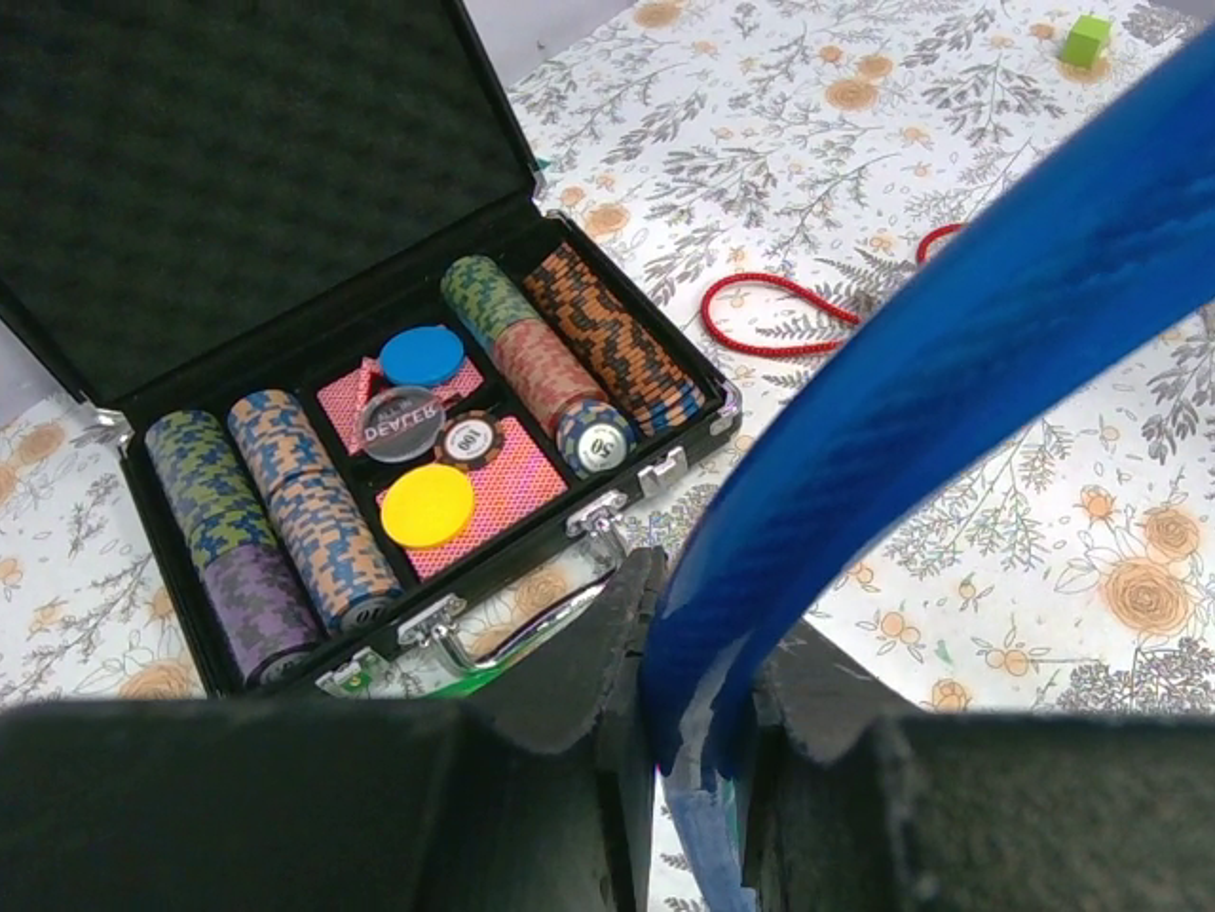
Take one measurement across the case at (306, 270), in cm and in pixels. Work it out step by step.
Physical size ≈ 29.8 cm
Edge pixels: (93, 406), (521, 135)
Apparent size = √((521 − 93)² + (406 − 135)²) = 507 px
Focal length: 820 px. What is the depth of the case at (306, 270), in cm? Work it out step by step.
Distance from the camera = focal length × physical size / apparent size = 820 × 29.8 / 507 = 48.2 cm
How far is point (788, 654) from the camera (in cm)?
9.5
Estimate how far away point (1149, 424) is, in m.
0.460
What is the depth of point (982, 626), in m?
0.407
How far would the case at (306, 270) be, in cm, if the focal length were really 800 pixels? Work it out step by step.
Distance from the camera = focal length × physical size / apparent size = 800 × 29.8 / 507 = 47.0 cm
